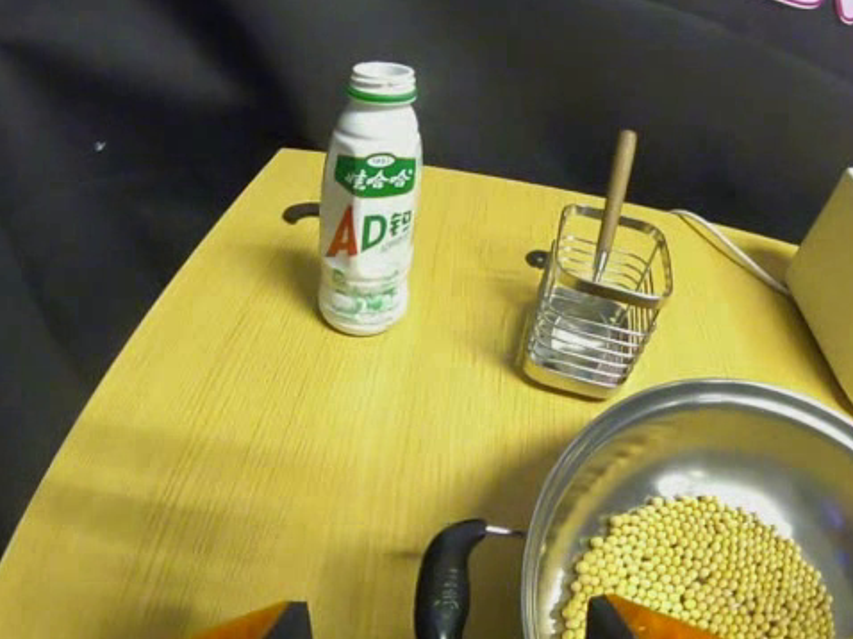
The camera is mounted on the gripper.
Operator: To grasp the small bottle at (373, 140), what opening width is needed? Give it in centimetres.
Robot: 5.6 cm
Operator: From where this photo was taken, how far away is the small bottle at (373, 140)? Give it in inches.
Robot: 11.7 in
